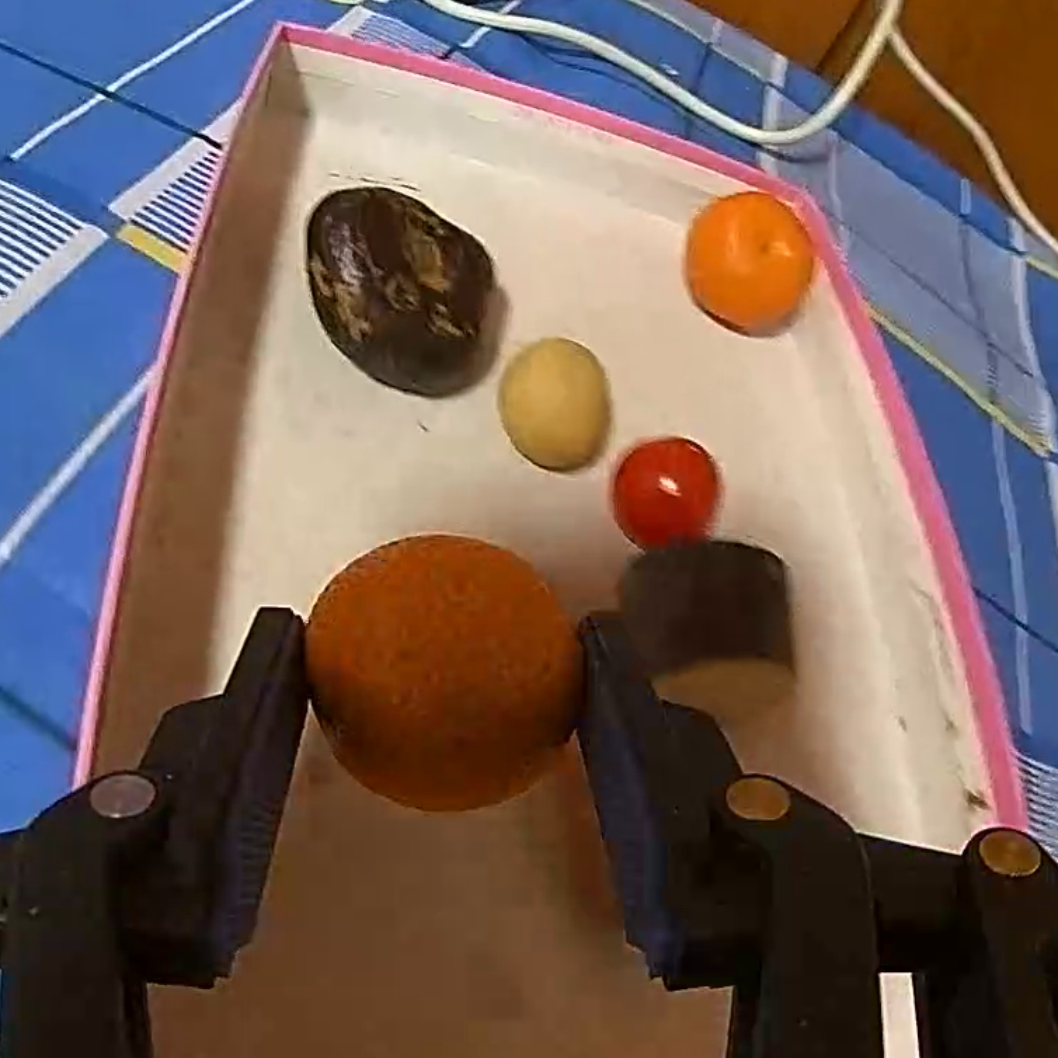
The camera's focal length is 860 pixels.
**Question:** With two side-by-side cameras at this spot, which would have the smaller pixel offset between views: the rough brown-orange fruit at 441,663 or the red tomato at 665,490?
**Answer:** the red tomato

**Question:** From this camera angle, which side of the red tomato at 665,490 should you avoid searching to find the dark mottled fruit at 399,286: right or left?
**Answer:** right

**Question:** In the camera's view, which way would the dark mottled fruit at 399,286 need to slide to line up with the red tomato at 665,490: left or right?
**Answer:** right

